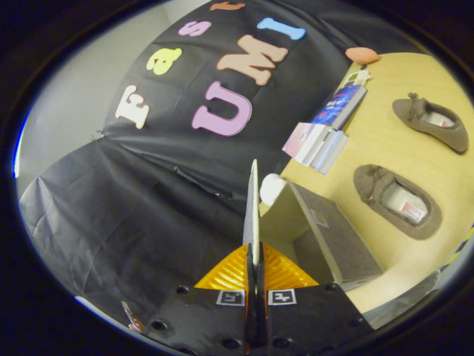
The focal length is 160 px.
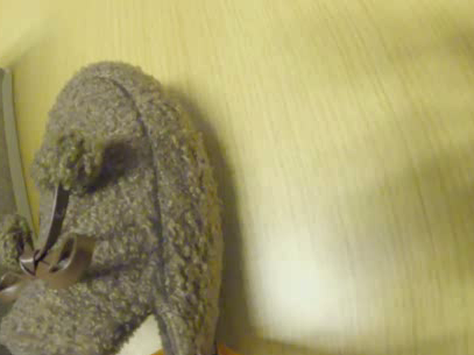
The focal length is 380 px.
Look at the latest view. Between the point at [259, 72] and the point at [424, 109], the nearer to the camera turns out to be the point at [424, 109].
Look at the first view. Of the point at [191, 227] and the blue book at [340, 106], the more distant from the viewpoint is the point at [191, 227].
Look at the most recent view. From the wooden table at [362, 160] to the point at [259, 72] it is 73 millimetres.
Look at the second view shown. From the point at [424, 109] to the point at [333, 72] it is 48 millimetres.
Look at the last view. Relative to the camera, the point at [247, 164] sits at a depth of 177 millimetres.
